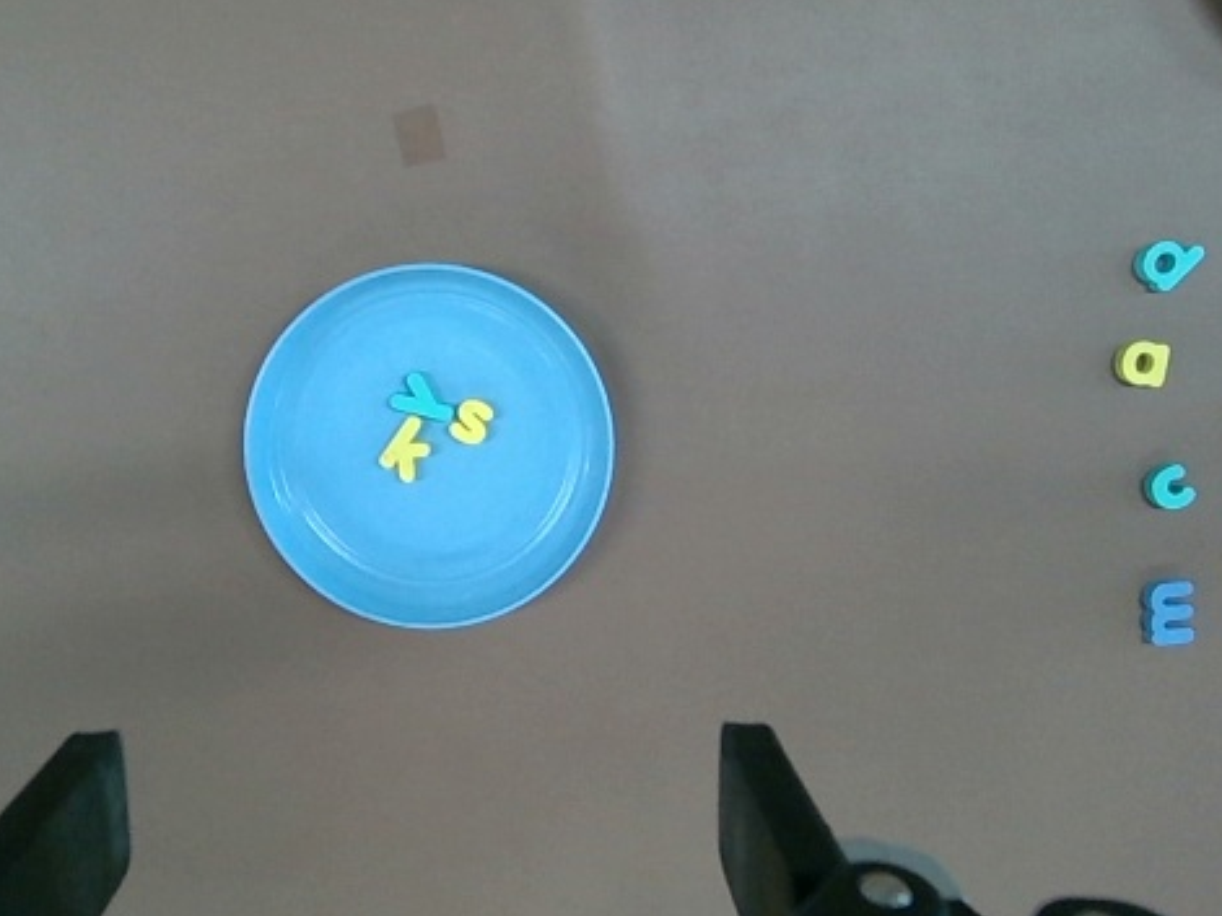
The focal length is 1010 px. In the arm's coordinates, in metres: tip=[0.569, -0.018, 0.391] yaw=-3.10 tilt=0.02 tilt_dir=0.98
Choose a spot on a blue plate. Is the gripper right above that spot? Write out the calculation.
Blue plate: pixel (444, 538)
Going straight down, the gripper lands at: (482, 404)
Offset right in the image ≈ -0.022 m
Offset up in the image ≈ -0.074 m
Image right, in the arm's axes = (cos(yaw), sin(yaw)) = (cos(-3.10), sin(-3.10)) = (-0.999, -0.042)
Image up, in the arm's axes = (-sin(yaw), cos(yaw)) = (0.042, -0.999)
Move = offset right × image right + offset up × image up = -0.022 × (-0.999, -0.042) + (-0.074) × (0.042, -0.999) = (0.019, 0.075) m
Target = tip + move = (0.569, -0.018) + (0.019, 0.075) = (0.588, 0.057) m
Distance to move = √(0.019² + 0.075²) = 0.077 m
Lined up (within 0.02 m)? 0.077 ≥ 0.02, so no
